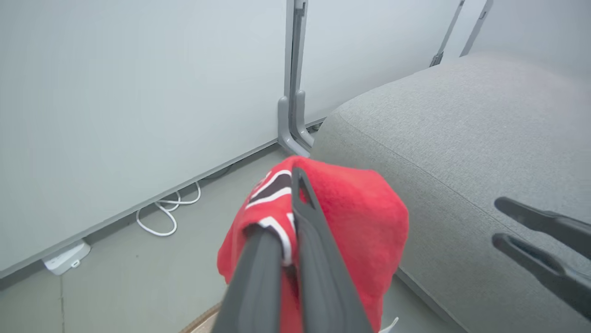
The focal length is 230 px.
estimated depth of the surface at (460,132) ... 419 mm
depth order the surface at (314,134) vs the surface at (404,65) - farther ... the surface at (404,65)
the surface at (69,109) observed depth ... 400 mm
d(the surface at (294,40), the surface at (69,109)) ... 550 mm
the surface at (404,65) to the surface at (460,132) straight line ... 887 mm
